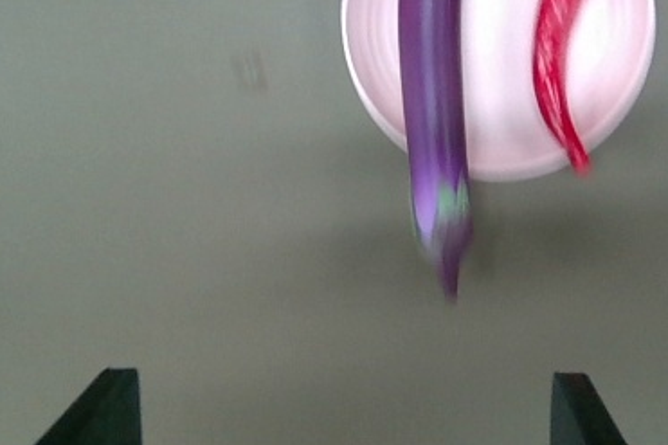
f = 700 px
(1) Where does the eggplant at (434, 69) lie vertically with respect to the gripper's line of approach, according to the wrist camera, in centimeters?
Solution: A correction of 7.1cm up.
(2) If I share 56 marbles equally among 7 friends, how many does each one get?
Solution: Each friend gets 8 marbles.
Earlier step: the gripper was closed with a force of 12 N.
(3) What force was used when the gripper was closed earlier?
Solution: The gripper was closed with a force of 12 N.
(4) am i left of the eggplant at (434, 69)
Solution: Yep
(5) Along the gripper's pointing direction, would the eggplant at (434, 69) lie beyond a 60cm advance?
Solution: Nope
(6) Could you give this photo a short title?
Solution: Eggplant on a pink dish
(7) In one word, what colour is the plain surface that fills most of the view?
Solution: Grey
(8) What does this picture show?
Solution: A purple eggplant and a shiny red, elongated item lie across a round pale pink dish on a plain surface, with two dark gripper tips at the bottom edge.
